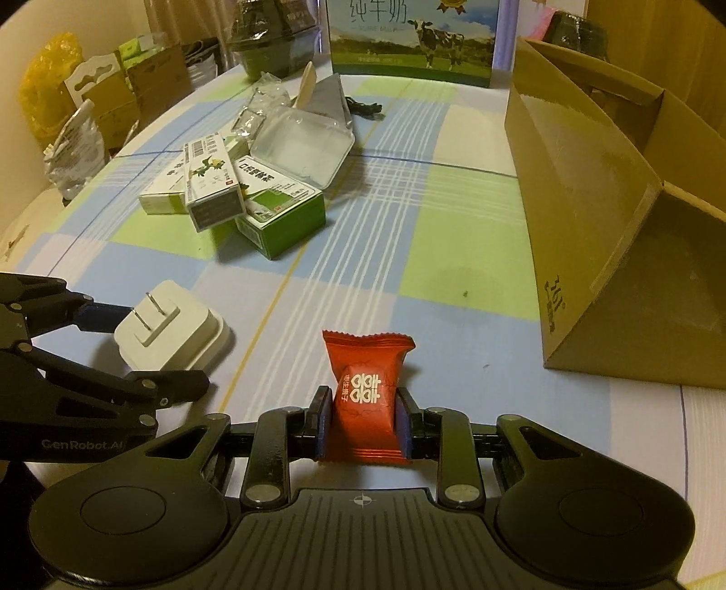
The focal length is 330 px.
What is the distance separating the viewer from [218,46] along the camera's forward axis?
3.710ft

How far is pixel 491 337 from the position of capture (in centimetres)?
19.2

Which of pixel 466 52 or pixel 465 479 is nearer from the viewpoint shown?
pixel 465 479

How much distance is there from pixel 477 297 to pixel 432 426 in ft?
0.429

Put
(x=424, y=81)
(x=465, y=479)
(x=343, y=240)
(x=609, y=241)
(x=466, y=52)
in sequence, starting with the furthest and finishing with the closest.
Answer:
(x=424, y=81)
(x=466, y=52)
(x=343, y=240)
(x=609, y=241)
(x=465, y=479)

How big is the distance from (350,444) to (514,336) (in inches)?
4.84

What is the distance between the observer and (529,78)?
22.4 centimetres

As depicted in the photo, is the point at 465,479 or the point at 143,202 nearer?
the point at 465,479

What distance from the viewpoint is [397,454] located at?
0.409 feet

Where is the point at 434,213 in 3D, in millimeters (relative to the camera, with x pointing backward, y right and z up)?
(-261, 59, 79)

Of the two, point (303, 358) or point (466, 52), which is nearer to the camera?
point (303, 358)

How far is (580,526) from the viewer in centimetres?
4.1

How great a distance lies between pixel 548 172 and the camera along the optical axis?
0.192 m

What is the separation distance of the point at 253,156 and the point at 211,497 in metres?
0.308

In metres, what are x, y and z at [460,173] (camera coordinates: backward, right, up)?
(-0.295, 0.094, 0.133)

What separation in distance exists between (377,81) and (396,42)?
79 millimetres

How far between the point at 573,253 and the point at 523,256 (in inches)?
3.17

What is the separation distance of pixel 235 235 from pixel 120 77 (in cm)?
112.7

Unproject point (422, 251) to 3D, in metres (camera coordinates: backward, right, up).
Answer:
(-0.236, 0.043, 0.043)

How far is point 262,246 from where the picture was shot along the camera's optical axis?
0.230m

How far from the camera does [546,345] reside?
0.586ft

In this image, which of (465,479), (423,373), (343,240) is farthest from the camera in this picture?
(343,240)

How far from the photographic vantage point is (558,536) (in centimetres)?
4.0
